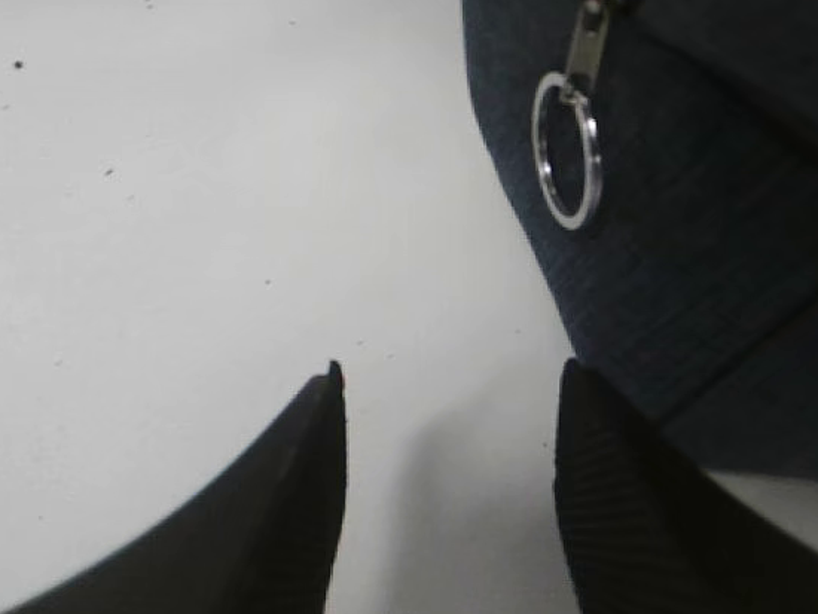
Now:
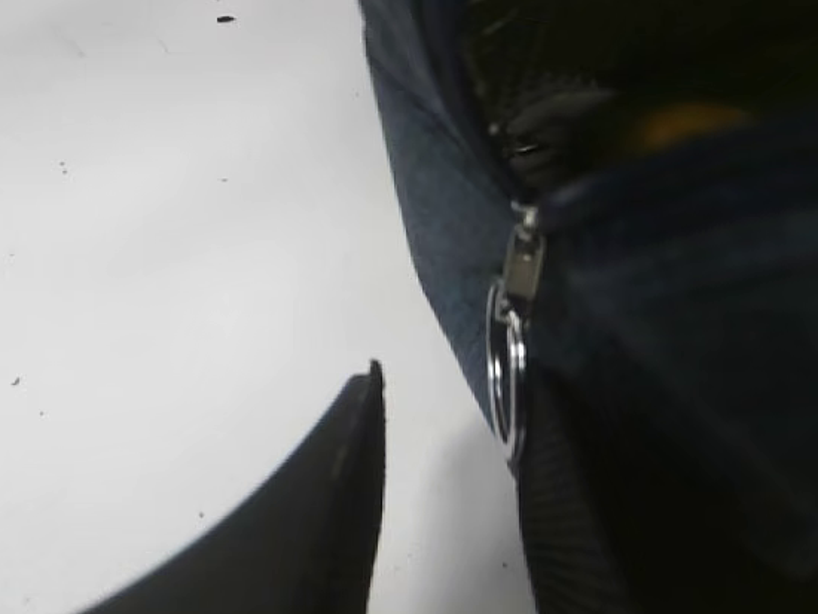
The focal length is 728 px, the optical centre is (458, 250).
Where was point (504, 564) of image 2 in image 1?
[530, 344]
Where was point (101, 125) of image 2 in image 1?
out of view
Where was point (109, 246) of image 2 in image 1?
[197, 83]
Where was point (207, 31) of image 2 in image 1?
out of view
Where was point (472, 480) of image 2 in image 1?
[507, 283]
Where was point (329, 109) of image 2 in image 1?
out of view
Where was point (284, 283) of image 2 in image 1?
[352, 124]
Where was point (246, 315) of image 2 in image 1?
[318, 147]
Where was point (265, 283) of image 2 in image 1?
[335, 123]
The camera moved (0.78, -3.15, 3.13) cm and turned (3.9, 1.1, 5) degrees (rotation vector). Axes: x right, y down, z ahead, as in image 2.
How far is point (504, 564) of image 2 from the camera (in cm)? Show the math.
Same point in image 1: (530, 344)
Lens distortion: small
Without the rotation = (530, 344) rotated by (-3.9, -1.1, -5) degrees = (527, 389)
Shift in y = 389 - 564 = -175 px
Pixels from centre = 389 - 250 = 139 px
Depth = (focal length · move down - pixels from centre · move ahead) / shift = (728 · (-3.15) - 139 · 3.13) / (-175) = (-2293.2 - 435.07) / (-175) = -2728.27 / (-175) = 15.6 cm
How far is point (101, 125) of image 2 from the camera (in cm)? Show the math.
Same point in image 1: out of view, so can't triangulate
Depth ≈ 27.1 cm
